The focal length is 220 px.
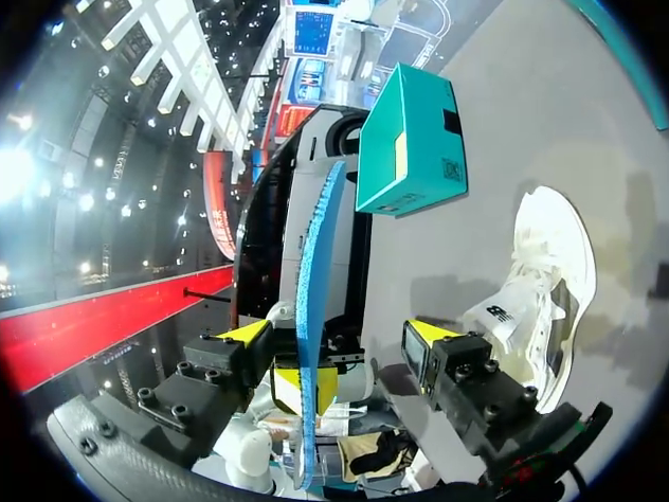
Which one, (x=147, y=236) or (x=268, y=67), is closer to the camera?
(x=147, y=236)

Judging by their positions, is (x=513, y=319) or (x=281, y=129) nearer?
(x=513, y=319)

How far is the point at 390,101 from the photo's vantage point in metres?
0.50

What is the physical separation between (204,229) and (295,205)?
3958mm

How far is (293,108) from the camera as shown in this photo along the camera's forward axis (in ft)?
17.86

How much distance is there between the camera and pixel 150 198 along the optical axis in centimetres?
373.0

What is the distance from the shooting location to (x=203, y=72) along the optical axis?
390.0 cm

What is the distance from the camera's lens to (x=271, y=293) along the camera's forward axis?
2.63 m

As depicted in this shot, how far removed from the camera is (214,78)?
4.39m

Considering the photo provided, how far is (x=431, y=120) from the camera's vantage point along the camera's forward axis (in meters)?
0.36

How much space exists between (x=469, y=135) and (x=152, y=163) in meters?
5.70

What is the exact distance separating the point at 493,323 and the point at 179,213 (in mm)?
6259

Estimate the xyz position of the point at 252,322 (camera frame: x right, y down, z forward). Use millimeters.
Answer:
(-1029, 903, 2597)

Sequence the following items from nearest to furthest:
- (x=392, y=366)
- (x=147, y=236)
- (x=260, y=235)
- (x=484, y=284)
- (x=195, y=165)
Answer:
1. (x=484, y=284)
2. (x=392, y=366)
3. (x=260, y=235)
4. (x=147, y=236)
5. (x=195, y=165)

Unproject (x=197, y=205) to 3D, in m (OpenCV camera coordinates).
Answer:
(-3.672, -1.164, 5.125)

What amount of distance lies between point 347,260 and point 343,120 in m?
1.81

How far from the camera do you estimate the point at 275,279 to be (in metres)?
2.63

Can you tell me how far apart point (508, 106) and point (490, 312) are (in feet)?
1.12

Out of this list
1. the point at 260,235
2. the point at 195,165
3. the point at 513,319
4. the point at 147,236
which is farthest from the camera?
the point at 195,165

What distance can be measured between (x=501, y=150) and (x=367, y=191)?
1.569ft

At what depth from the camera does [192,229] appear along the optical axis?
5.12 meters

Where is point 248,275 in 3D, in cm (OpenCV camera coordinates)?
(-103.7, 30.4, 256.0)

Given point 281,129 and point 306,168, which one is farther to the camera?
point 281,129
